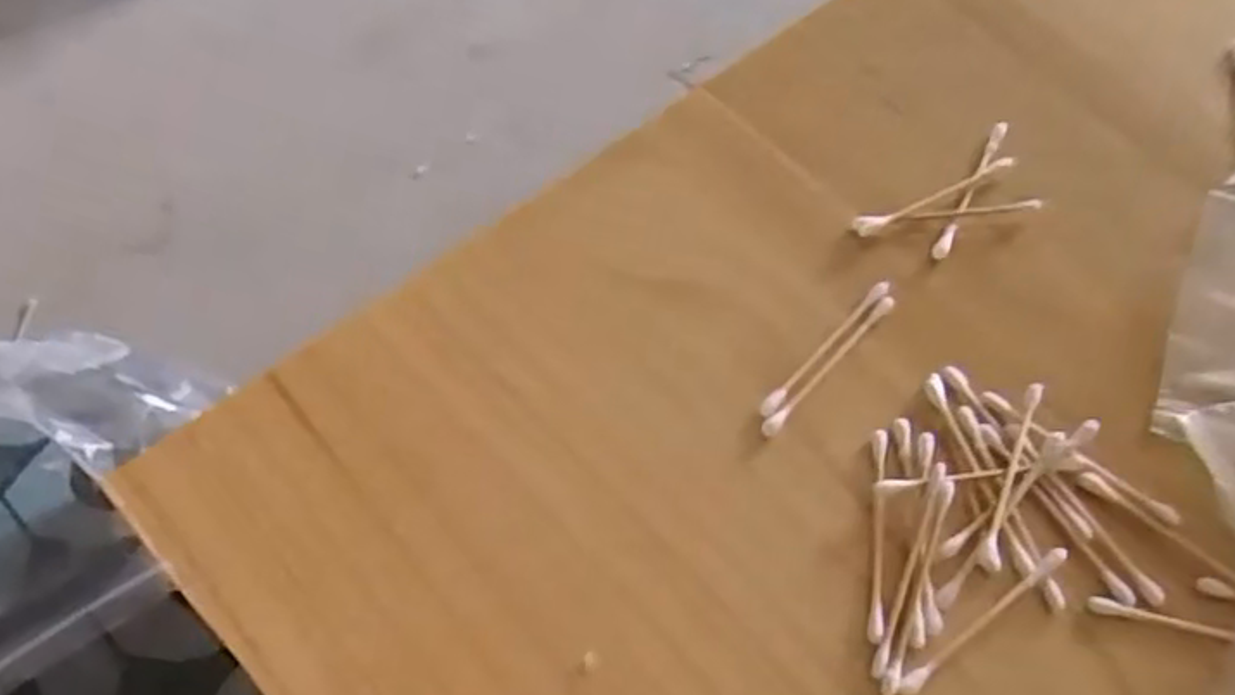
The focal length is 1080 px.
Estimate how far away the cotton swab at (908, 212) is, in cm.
39.1
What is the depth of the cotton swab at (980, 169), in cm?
39.3
